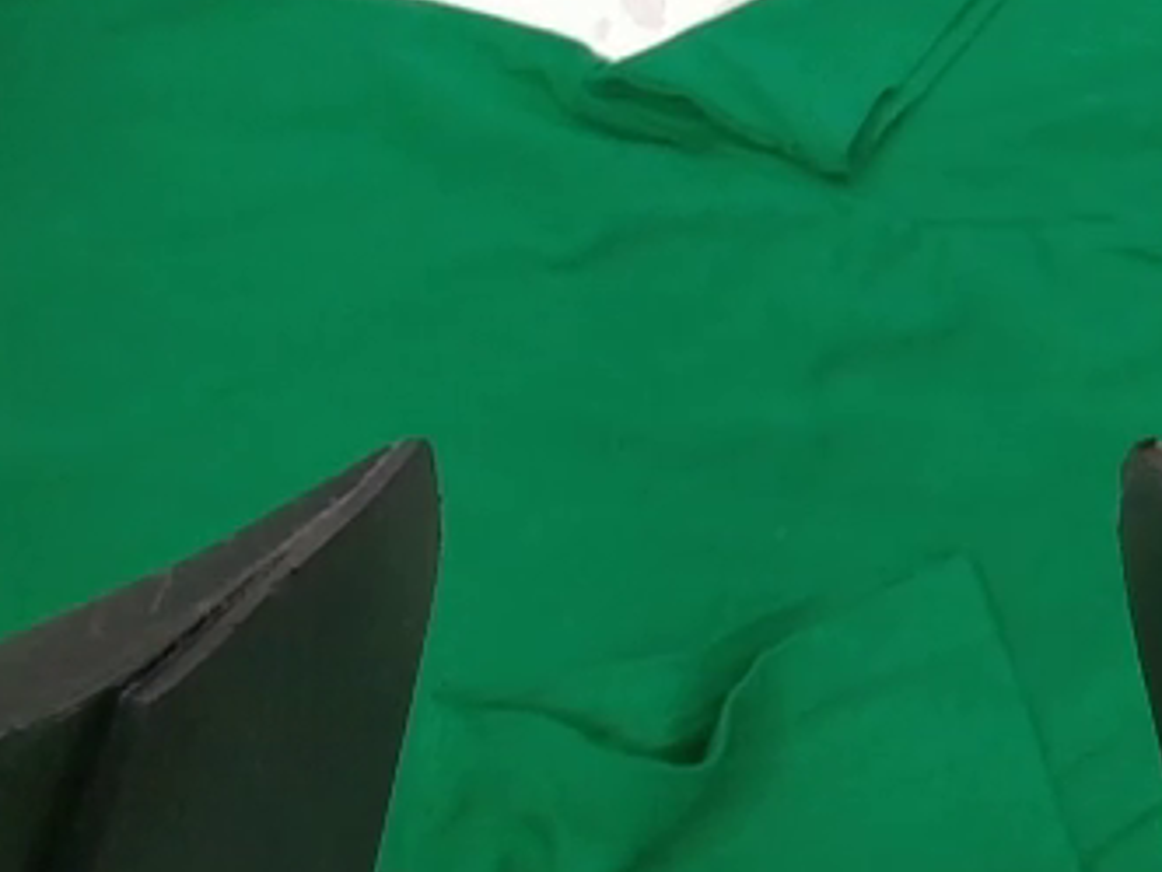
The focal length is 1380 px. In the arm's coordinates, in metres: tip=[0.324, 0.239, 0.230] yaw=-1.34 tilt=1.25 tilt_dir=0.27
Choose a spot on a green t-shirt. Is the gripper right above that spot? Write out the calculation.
Green t-shirt: at (785, 320)
Spot straight below the gripper: (877, 685)
Offset right in the image: about -0.023 m
Offset up in the image: about 0.096 m
Image right, in the arm's axes = (cos(yaw), sin(yaw)) = (cos(-1.34), sin(-1.34)) = (0.229, -0.973)
Image up, in the arm's axes = (-sin(yaw), cos(yaw)) = (0.973, 0.229)
Move = offset right * image right + offset up * image up = -0.023 * (0.229, -0.973) + 0.096 * (0.973, 0.229) = (0.088, 0.044) m
Target = tip + move = (0.324, 0.239) + (0.088, 0.044) = (0.412, 0.283) m
Distance to move = sqrt(0.088^2 + 0.044^2) = 0.098 m
Lined up (within 0.02 m)? 0.098 >= 0.02, so no
